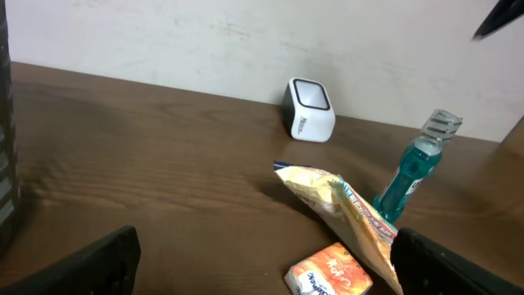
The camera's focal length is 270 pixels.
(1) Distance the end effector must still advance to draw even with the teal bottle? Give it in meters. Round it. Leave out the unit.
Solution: 0.21
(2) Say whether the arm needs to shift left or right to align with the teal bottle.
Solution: right
